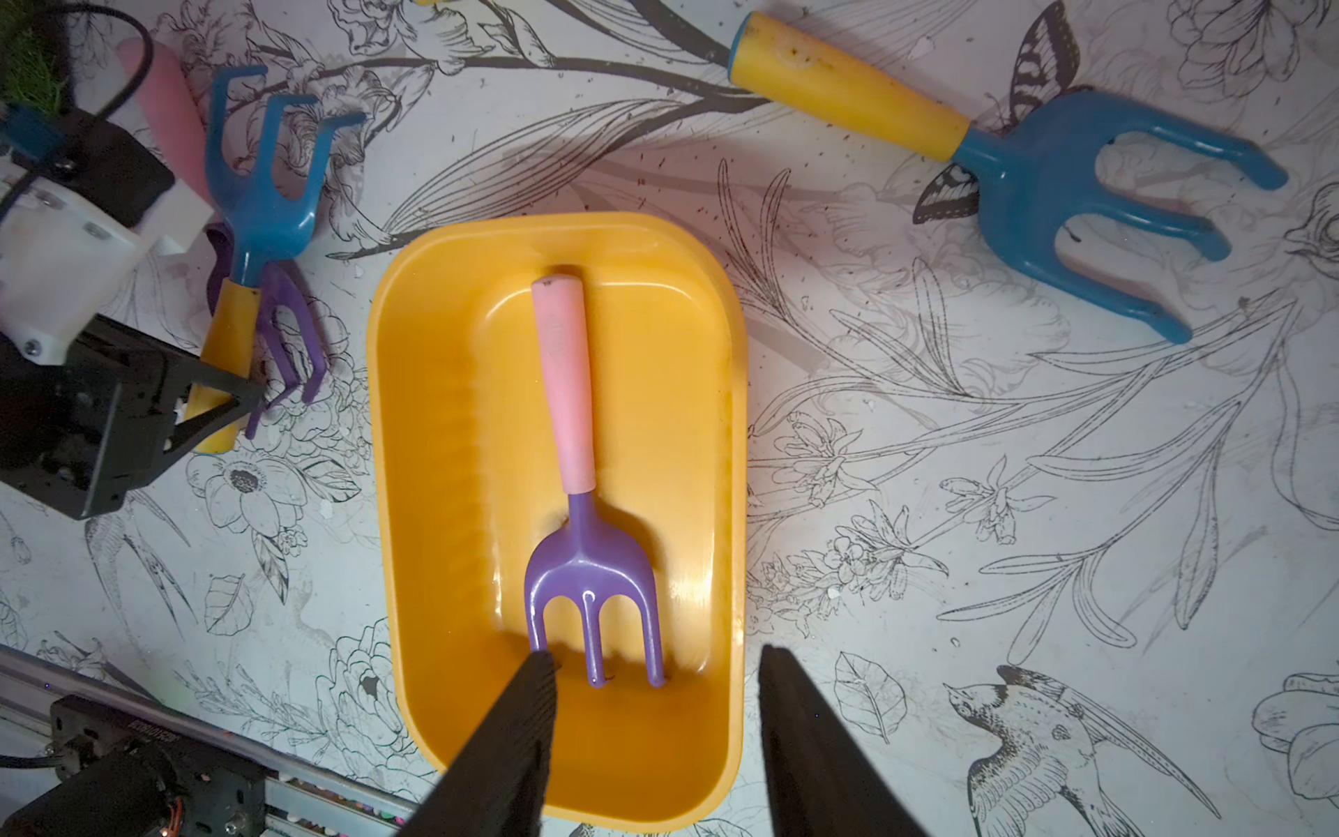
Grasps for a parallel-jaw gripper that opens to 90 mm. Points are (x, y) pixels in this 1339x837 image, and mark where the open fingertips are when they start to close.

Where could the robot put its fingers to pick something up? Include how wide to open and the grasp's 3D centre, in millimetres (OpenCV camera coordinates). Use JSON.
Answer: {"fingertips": [[556, 479], [622, 478]], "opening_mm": 38, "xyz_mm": [-38, 35, 256]}

